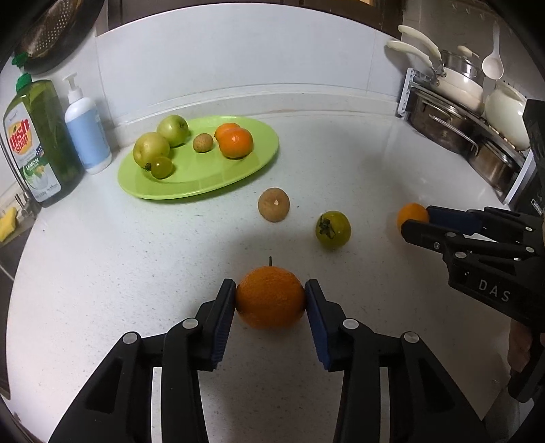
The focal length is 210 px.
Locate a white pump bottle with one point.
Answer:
(86, 133)

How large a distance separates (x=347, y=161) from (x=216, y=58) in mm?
298

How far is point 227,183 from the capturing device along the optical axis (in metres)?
0.192

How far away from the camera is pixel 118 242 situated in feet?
0.550

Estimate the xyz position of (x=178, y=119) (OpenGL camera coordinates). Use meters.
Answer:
(-0.134, 0.165, -0.254)

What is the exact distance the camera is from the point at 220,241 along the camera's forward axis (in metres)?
0.172

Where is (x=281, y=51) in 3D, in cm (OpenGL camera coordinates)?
(2.3, 35.1, -29.7)

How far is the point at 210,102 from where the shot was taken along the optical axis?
32.6cm

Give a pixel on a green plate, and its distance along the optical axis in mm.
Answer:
(204, 177), 221 mm

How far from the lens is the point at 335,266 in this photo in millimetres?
157

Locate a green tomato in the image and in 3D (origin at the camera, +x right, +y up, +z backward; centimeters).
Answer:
(332, 229), at (4.6, 0.2, -15.1)

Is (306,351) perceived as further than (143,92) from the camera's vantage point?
No

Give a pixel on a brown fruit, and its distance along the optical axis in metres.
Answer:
(274, 205), 0.170 metres

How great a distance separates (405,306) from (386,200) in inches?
4.95

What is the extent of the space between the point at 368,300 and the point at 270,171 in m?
0.174

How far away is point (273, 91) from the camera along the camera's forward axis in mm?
358

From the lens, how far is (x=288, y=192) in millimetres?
214

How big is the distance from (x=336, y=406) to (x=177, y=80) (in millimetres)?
473

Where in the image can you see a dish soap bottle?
(34, 142)

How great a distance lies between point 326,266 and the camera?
157mm

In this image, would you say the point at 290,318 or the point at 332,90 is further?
the point at 332,90

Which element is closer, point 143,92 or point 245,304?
point 245,304
